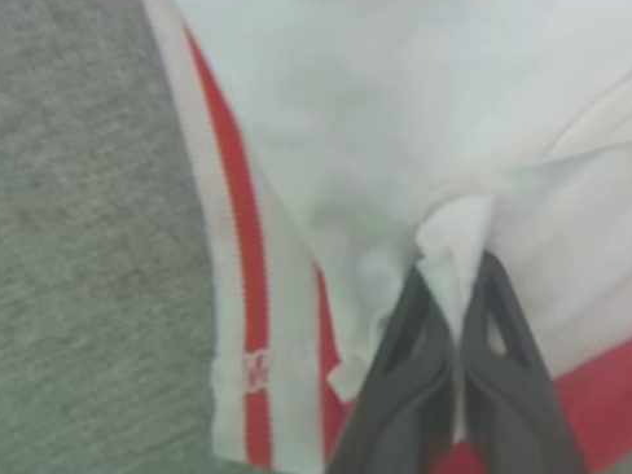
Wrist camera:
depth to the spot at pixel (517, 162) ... 99 mm
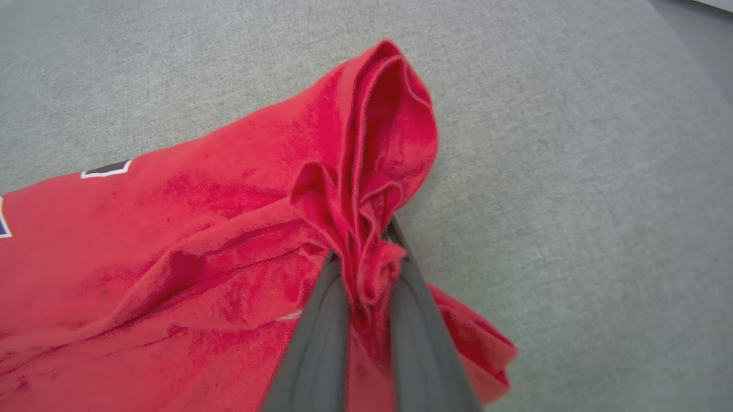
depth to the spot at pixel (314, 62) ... 163 mm
